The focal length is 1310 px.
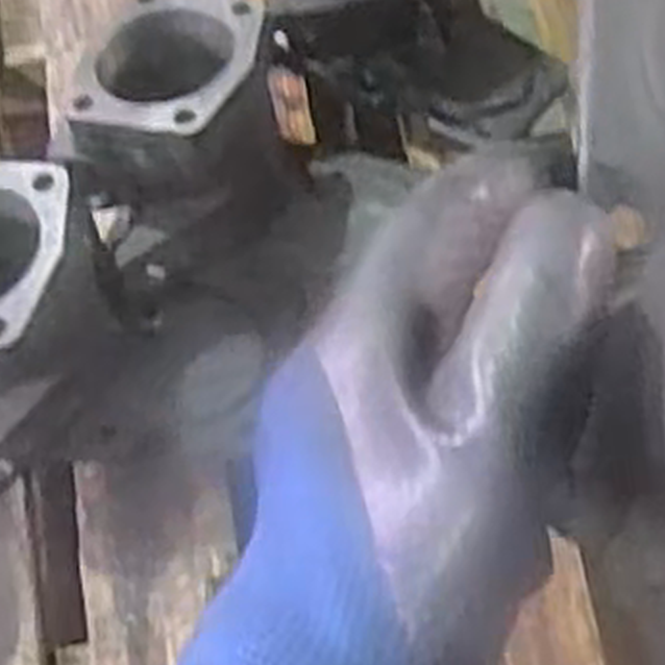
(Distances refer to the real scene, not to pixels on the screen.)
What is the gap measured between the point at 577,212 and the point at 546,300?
2.4 cm

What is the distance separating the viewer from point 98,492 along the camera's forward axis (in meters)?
0.719

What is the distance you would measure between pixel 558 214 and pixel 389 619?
88 mm

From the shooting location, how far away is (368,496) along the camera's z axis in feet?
0.835

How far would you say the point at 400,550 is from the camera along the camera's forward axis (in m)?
0.250

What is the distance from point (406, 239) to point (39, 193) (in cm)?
37.7

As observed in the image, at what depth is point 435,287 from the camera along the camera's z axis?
0.290 m

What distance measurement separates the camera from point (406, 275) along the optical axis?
0.292 m

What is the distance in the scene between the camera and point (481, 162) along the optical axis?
31.7 centimetres

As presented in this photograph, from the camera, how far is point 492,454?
0.822 ft

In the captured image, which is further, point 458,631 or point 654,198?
point 654,198

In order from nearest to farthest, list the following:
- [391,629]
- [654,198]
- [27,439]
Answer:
[391,629], [654,198], [27,439]

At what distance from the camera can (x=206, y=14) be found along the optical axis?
673 mm

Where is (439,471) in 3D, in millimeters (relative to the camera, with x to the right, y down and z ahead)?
(20, 26, 251)

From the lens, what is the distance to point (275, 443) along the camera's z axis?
0.932 ft

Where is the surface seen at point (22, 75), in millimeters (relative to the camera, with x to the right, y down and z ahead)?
(-210, -174, 881)

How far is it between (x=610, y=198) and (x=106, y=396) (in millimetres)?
439

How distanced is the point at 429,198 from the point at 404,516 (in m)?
0.086

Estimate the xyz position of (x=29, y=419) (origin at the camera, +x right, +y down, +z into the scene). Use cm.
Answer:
(-15.6, 4.4, 68.9)

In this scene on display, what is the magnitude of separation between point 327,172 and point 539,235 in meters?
0.492

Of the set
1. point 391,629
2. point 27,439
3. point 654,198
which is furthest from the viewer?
point 27,439

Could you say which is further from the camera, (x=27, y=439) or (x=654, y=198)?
(x=27, y=439)

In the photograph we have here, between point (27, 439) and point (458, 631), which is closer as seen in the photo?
point (458, 631)
